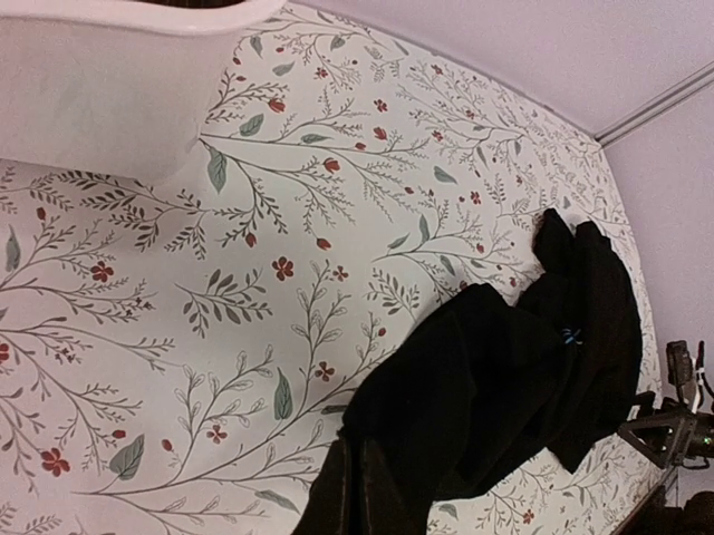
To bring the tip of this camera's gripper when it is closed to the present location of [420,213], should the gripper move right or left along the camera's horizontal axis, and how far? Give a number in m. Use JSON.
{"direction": "right", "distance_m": 0.062}

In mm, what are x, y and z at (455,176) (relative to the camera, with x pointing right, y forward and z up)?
(110, 392, 92)

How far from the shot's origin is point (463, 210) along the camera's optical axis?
381mm

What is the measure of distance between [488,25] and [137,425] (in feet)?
1.962

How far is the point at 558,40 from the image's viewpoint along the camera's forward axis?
0.463 meters

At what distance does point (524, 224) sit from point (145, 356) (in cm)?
41.7

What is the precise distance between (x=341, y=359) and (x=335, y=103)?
0.775ft

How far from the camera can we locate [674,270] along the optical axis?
0.573m

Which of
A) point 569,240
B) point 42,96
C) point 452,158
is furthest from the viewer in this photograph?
point 569,240

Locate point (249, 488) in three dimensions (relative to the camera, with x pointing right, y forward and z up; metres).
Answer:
(-0.067, 0.210, -0.146)

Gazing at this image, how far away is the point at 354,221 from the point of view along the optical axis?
31.2 cm

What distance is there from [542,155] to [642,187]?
0.360m

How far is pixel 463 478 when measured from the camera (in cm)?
25.3

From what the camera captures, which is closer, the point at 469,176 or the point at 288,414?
the point at 288,414

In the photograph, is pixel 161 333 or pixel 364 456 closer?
pixel 364 456

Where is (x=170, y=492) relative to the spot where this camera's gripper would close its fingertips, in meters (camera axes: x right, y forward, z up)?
(-0.114, 0.093, -0.090)

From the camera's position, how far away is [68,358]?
18.3cm

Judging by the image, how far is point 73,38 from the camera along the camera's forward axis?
93 millimetres

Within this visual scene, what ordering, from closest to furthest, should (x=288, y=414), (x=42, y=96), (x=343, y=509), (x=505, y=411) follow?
(x=343, y=509)
(x=42, y=96)
(x=288, y=414)
(x=505, y=411)

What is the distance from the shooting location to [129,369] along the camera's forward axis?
201 mm

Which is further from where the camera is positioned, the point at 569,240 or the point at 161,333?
the point at 569,240

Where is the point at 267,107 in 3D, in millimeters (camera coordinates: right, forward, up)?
(-75, 307, 135)

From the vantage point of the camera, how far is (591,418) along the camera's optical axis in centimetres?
37.6

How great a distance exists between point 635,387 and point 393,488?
0.531 m

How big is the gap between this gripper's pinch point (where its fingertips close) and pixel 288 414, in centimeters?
16.0

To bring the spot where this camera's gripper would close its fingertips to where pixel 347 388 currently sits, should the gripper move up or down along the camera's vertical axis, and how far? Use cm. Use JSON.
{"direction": "down", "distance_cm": 3.9}

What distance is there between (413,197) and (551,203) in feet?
0.844
